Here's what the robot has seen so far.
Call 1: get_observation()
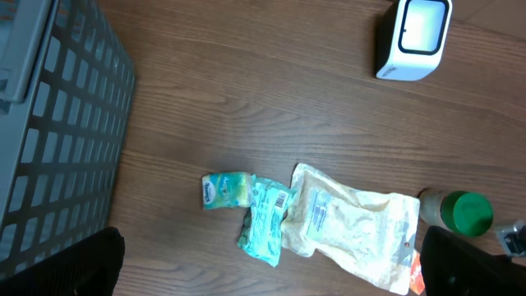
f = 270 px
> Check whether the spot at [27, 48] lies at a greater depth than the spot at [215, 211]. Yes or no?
No.
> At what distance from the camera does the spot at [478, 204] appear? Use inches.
16 inches.
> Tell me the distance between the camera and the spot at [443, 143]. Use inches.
19 inches.
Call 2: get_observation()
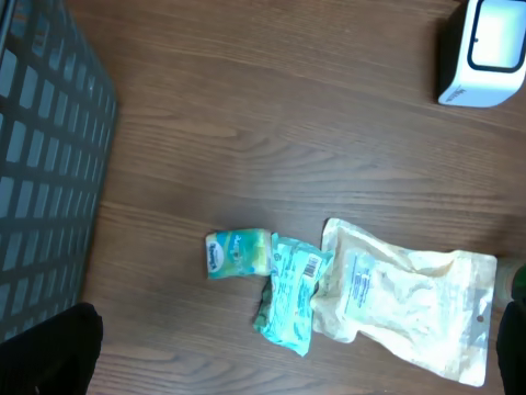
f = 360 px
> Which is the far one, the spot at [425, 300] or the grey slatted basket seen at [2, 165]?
The spot at [425, 300].
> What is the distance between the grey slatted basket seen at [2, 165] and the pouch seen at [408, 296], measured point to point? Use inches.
16 inches.
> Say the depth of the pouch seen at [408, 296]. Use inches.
17 inches.
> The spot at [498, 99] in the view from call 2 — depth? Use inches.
17 inches.
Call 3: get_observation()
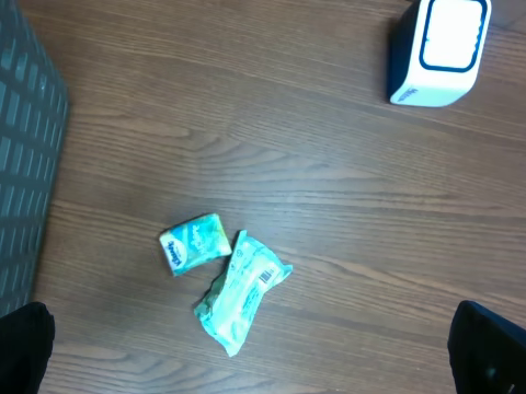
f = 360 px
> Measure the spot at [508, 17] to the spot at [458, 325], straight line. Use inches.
24 inches.
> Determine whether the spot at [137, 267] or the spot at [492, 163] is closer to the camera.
The spot at [137, 267].
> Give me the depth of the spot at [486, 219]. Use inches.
20 inches.
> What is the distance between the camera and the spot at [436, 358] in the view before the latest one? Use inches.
16 inches.
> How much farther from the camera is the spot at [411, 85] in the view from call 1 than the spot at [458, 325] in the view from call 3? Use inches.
16 inches.
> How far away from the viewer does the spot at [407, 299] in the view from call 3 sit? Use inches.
19 inches.
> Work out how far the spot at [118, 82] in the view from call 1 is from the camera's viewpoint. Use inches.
14 inches.
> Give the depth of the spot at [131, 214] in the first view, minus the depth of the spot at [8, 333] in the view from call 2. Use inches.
5 inches.
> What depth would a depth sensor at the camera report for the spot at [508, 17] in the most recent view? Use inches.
21 inches.
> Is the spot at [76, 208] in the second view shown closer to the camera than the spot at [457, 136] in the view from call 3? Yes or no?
Yes.
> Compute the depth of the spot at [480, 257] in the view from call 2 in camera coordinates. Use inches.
17 inches.
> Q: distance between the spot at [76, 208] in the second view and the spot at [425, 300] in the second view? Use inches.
16 inches.
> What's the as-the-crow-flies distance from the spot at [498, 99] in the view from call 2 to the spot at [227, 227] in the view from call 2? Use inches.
15 inches.
